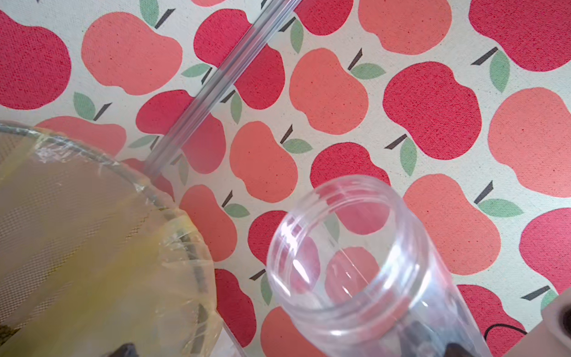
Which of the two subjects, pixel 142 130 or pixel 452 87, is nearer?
pixel 452 87

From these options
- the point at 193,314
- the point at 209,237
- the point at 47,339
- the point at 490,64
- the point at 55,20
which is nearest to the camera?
the point at 193,314

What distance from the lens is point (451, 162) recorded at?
567 millimetres

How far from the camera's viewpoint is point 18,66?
438 mm

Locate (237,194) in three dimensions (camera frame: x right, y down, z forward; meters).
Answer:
(-0.112, 0.036, 0.726)

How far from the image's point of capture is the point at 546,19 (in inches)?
20.38

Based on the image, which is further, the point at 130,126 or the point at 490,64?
the point at 130,126

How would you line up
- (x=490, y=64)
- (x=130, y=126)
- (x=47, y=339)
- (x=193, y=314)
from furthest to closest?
1. (x=130, y=126)
2. (x=490, y=64)
3. (x=47, y=339)
4. (x=193, y=314)

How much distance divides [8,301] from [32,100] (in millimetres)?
292

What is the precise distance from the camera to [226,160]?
29.09 inches

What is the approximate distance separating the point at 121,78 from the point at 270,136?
0.305 meters

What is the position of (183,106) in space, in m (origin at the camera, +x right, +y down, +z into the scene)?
(-0.240, -0.159, 0.735)

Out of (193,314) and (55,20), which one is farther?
(55,20)

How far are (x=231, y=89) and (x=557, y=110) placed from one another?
0.636 meters

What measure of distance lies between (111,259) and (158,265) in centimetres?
6.3

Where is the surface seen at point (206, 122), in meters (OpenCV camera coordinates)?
(-0.193, -0.128, 0.761)

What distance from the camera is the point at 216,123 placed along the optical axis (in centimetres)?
75.1

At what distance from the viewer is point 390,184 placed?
60.4 centimetres

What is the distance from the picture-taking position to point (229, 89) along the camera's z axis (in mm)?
740

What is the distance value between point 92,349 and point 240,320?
0.486m

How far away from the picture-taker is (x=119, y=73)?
0.555 meters

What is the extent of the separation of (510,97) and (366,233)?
60.1cm

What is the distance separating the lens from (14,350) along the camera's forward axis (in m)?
0.296
